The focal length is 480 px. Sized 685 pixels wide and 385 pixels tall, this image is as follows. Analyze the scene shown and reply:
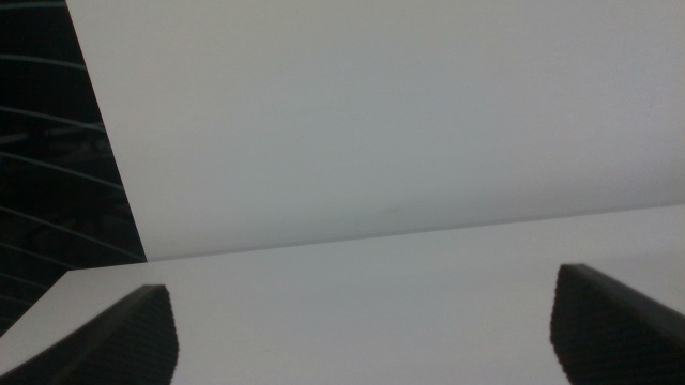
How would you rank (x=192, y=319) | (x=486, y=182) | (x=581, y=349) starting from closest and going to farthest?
(x=581, y=349)
(x=192, y=319)
(x=486, y=182)

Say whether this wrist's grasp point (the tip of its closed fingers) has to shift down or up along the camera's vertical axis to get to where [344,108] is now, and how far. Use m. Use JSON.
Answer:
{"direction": "up", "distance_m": 0.134}

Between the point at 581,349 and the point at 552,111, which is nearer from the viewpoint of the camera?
the point at 581,349

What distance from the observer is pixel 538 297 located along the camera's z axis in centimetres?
46.2

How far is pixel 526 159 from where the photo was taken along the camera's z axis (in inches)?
24.48

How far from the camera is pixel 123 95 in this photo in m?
0.58

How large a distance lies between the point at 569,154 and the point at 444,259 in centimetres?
22.9

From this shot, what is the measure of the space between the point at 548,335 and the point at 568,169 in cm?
28.7

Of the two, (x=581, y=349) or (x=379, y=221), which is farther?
(x=379, y=221)

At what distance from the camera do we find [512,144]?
2.015 feet

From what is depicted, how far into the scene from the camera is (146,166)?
614 mm

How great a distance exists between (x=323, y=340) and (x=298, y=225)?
235 millimetres

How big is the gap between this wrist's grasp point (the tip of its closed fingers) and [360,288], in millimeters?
394

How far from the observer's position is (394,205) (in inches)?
25.26

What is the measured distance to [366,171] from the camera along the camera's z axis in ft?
2.05

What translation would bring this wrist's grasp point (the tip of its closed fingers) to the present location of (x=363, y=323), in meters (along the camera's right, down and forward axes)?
(0.011, 0.092, 0.335)

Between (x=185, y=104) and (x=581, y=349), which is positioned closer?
(x=581, y=349)

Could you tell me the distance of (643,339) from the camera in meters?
0.09

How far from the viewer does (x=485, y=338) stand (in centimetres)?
41.9

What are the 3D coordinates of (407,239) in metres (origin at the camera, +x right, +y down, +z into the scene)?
(0.073, 0.054, 0.596)

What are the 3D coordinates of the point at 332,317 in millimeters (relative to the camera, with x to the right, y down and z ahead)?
(-15, 118, 467)

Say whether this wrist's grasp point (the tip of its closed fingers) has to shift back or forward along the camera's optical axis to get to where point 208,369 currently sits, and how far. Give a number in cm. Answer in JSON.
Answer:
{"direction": "forward", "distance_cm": 30.2}

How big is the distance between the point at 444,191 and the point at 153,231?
1.279 ft

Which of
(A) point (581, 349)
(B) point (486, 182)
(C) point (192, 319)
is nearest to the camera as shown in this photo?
(A) point (581, 349)

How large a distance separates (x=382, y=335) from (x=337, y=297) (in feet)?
0.25

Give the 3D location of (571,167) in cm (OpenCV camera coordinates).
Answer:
(28.7, -3.6, 62.7)

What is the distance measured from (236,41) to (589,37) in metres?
0.41
